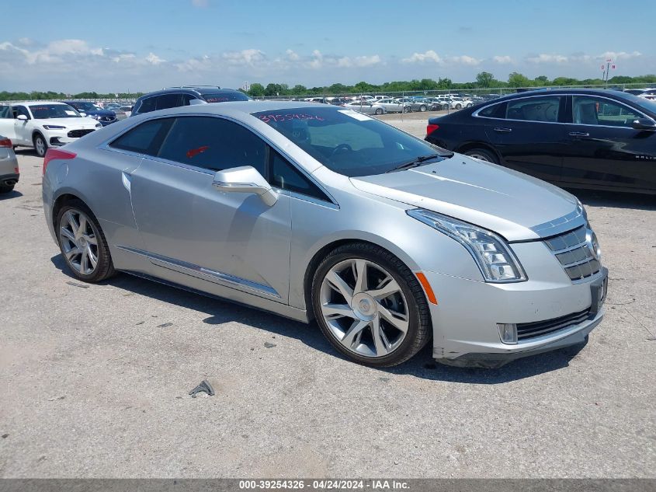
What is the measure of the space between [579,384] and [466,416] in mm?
779

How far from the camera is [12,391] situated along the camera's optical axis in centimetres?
354

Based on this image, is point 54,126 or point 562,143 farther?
point 54,126

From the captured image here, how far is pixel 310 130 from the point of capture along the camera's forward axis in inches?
169

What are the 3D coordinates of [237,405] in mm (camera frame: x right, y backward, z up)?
(-505, -3314, -884)

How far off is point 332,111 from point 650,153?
188 inches

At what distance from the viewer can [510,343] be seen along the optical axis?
3275 mm

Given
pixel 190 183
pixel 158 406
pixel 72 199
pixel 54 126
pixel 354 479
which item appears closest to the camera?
pixel 354 479

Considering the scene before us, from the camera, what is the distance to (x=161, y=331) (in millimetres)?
4332

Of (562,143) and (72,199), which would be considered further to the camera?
(562,143)

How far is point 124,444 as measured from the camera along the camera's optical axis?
2971mm

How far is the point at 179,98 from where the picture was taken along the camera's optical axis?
46.0ft

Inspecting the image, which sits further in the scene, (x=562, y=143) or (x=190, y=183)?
(x=562, y=143)

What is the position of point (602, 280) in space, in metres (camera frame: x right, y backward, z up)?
(1.67, -3.63, -0.21)

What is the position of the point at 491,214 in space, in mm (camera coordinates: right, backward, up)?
(932, -3412, 182)

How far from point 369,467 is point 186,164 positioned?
264cm

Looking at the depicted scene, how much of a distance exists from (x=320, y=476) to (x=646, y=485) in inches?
55.6

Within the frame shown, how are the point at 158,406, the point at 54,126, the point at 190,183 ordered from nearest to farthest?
the point at 158,406 < the point at 190,183 < the point at 54,126

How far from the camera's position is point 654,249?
19.6 feet

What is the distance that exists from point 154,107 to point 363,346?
40.3 feet

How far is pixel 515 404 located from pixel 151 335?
8.23ft

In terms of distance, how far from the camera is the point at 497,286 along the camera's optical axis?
10.5ft

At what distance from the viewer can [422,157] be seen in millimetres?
4527
